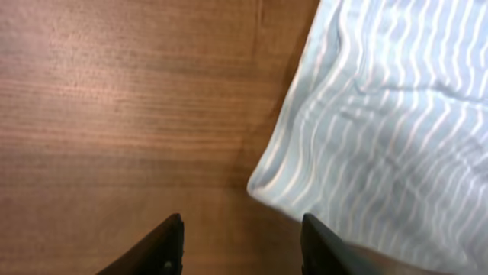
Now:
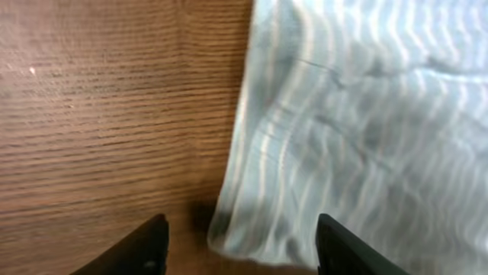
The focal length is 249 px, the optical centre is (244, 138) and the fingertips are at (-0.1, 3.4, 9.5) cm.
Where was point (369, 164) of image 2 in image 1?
[378, 158]
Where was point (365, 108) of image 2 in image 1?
[382, 113]
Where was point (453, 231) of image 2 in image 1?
[445, 229]
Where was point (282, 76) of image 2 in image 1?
[322, 76]
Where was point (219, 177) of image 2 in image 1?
[265, 143]
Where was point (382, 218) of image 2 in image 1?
[386, 207]
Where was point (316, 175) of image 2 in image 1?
[335, 157]
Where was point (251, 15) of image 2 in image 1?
[309, 30]
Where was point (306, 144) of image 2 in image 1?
[331, 132]
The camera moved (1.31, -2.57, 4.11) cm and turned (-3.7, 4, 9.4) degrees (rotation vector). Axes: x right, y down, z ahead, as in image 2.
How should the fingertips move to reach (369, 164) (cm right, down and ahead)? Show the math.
Match in image 1: (378, 158)
Lens distortion: small
Without the rotation = (378, 158) rotated by (3.7, -4, -9.4) degrees = (356, 122)
Disparity in y = 122 − 164 = -42 px
Pixels from centre = 122 − 138 = -16 px
Depth = (focal length × move down − pixels from centre × move ahead) / disparity = (249 × (-2.57) − (-16) × 4.11) / (-42) = (-639.93 − (-65.76)) / (-42) = -574.17 / (-42) = 13.7 cm
Right of the camera = (x − centre x) × depth / focal length = (369 − 244) × 13.7 / 249 = 6.9 cm
Down from the camera = (y − centre y) × depth / focal length = (164 − 138) × 13.7 / 249 = 1.4 cm
From the fingertips = (right, down, depth) − fingertips = (6.9, 1.4, 13.7) − (-0.1, 3.4, 9.5) = (7.0, -2.0, 4.2) cm
Would the fingertips close on that exact spot? no
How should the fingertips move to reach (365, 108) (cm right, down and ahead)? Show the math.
Match in image 1: (382, 113)
Lens distortion: small
Without the rotation = (382, 113) rotated by (3.7, -4, -9.4) degrees = (355, 77)
Disparity in y = 77 − 108 = -31 px
Pixels from centre = 77 − 138 = -61 px
Depth = (focal length × move down − pixels from centre × move ahead) / disparity = (249 × (-2.57) − (-61) × 4.11) / (-31) = (-639.93 − (-250.71)) / (-31) = -389.22 / (-31) = 12.6 cm
Right of the camera = (x − centre x) × depth / focal length = (365 − 244) × 12.6 / 249 = 6.1 cm
Down from the camera = (y − centre y) × depth / focal length = (108 − 138) × 12.6 / 249 = -1.5 cm
From the fingertips = (right, down, depth) − fingertips = (6.1, -1.5, 12.6) − (-0.1, 3.4, 9.5) = (6.2, -4.9, 3.1) cm
Would the fingertips close on that exact spot? no
